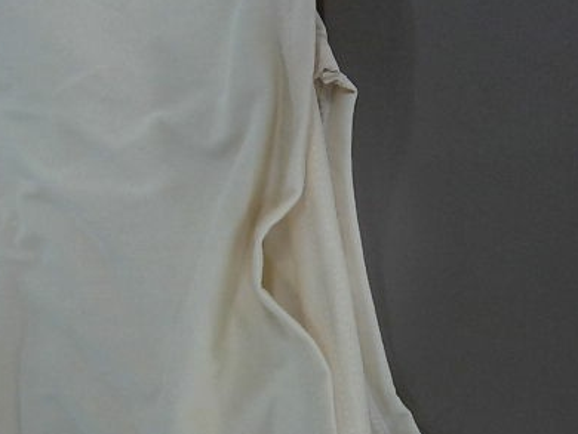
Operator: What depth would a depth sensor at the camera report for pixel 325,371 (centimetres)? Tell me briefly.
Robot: That's 28.8 cm.
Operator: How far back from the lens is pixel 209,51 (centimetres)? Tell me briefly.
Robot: Pixel 209,51 sits about 29.2 cm away.
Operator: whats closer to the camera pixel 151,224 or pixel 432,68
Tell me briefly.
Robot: It's pixel 432,68.
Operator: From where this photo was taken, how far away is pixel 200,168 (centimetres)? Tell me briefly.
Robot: It's 29.7 cm away.
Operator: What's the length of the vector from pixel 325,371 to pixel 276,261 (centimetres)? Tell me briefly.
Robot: ~5.0 cm
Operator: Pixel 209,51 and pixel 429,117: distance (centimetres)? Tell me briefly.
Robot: My estimate is 9.7 cm.
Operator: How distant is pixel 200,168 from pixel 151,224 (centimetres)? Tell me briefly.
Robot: That's roughly 3.5 cm.
